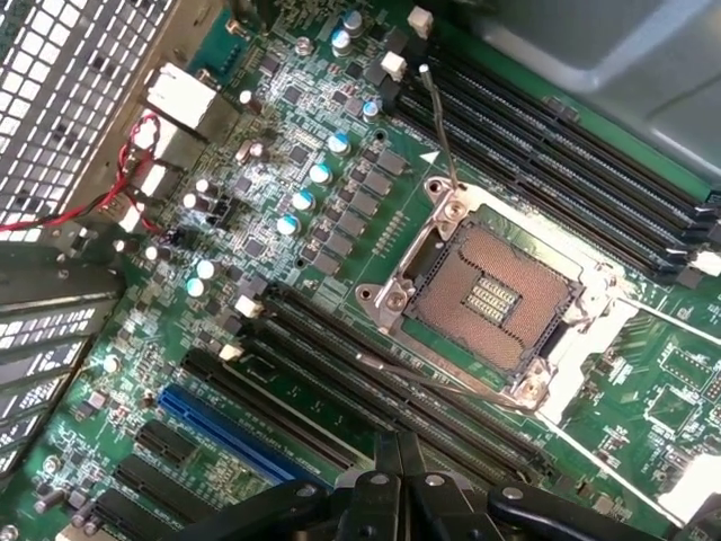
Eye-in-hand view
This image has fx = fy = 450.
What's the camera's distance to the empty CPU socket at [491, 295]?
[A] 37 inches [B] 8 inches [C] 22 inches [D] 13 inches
B
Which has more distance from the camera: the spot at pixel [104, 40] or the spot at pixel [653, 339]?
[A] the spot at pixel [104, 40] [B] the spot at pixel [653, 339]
B
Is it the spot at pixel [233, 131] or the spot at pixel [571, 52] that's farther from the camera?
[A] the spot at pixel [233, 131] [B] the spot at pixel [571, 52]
A
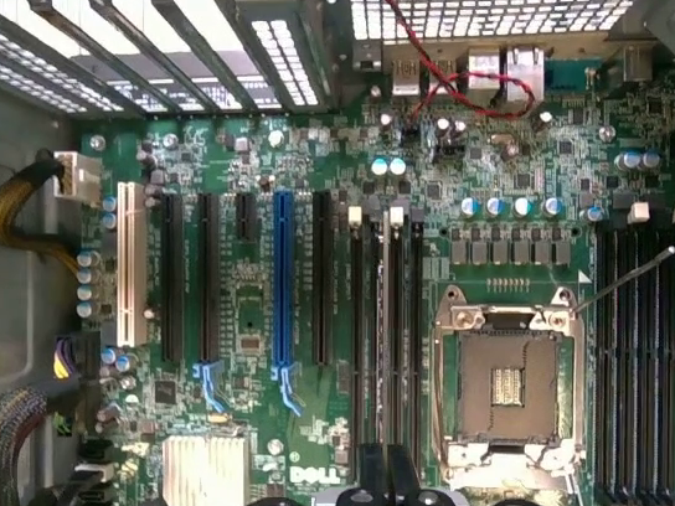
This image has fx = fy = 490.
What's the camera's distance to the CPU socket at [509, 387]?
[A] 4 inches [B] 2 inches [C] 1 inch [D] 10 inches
D
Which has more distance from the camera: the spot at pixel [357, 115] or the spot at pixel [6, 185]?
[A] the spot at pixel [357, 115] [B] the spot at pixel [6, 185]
A
